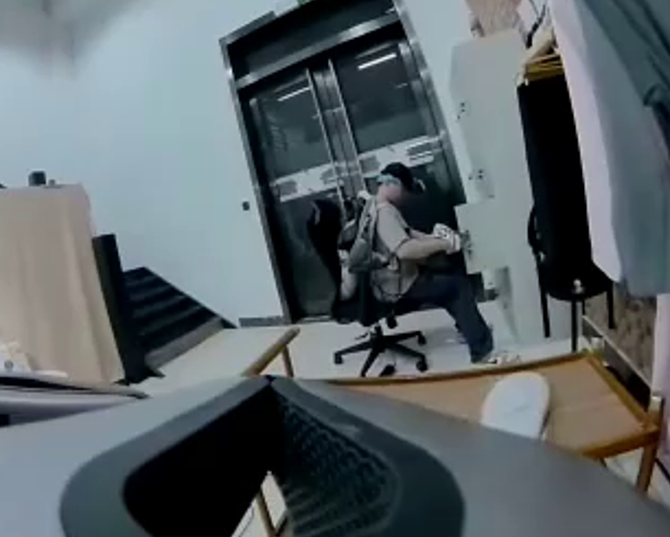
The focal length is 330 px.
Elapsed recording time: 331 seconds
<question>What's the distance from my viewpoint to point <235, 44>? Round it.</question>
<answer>~3.0 metres</answer>
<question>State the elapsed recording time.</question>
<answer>The elapsed recording time is 331 seconds.</answer>
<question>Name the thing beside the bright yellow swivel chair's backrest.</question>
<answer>The swivel chair is black rather than bright yellow, and a backpack worn by the seated person is next to its backrest.</answer>
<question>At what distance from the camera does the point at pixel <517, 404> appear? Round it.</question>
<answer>~0.5 metres</answer>
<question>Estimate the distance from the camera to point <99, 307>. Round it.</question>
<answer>~2.4 metres</answer>
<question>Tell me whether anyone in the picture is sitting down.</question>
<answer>Yes, a person is sitting on a chair.</answer>
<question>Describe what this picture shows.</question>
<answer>A person wearing a cap and a backpack sits on a black swivel chair in front of dark, metal-framed double doors in a white-walled room, with clothes hanging on the right and a wood-framed piece of furniture in the foreground.</answer>
